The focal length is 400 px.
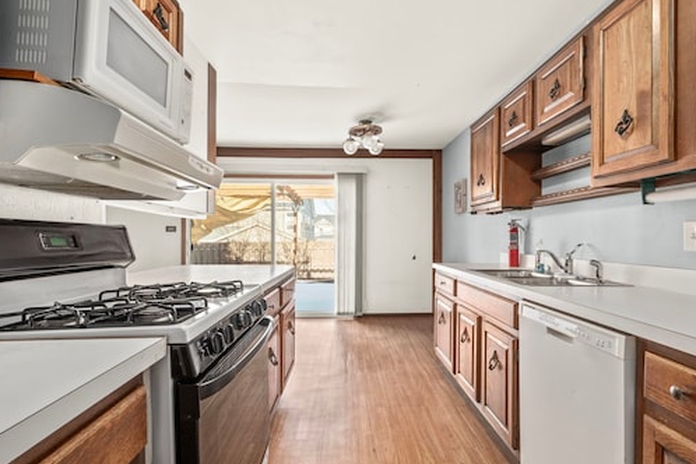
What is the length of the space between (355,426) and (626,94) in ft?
6.87

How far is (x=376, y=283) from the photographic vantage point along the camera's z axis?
17.7 feet

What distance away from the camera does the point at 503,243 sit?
3363mm

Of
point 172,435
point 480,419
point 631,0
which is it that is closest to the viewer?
point 172,435

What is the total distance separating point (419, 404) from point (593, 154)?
1.78 meters

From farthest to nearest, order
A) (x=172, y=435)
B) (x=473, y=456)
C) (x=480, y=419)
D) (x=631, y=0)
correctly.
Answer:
(x=480, y=419), (x=473, y=456), (x=631, y=0), (x=172, y=435)

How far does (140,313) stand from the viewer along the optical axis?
3.50 ft

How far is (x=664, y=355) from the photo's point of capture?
38.6 inches

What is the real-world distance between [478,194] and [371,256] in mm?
2321

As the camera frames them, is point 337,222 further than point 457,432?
Yes

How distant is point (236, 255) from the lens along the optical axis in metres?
5.66

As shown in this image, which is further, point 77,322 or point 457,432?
point 457,432

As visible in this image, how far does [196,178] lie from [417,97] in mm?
2297

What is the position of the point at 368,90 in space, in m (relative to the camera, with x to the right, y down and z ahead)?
(0.16, -1.10, 3.15)

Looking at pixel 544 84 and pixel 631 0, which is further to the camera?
pixel 544 84

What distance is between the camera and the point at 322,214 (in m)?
5.71

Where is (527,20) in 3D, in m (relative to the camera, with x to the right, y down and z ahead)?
(0.91, -1.06, 2.01)

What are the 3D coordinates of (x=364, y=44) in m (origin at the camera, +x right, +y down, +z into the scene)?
(0.10, -1.08, 2.33)

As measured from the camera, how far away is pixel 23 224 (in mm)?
1229

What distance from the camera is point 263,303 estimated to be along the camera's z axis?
173 centimetres

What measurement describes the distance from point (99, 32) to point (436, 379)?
286cm

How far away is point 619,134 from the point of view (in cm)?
160

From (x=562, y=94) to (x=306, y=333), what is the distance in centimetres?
338
